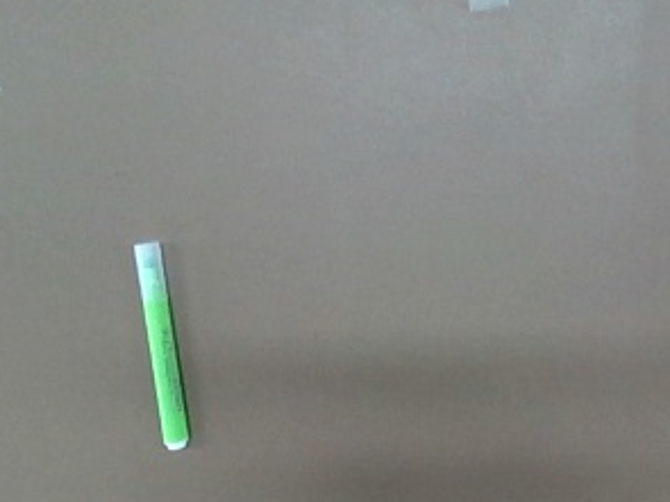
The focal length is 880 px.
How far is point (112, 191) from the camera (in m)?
0.542
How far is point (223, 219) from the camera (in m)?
0.543
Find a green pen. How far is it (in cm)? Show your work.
Pixel: (148, 253)
Edges: (147, 244), (178, 449)
Size in the image = sqrt((178 - 147)^2 + (449 - 244)^2) = 207 px
Actual size ≈ 13.1 cm
Distance from the camera = focal length * actual size / size in the image = 880 * 13.1 / 207 = 55.7 cm
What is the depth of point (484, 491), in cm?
56.5
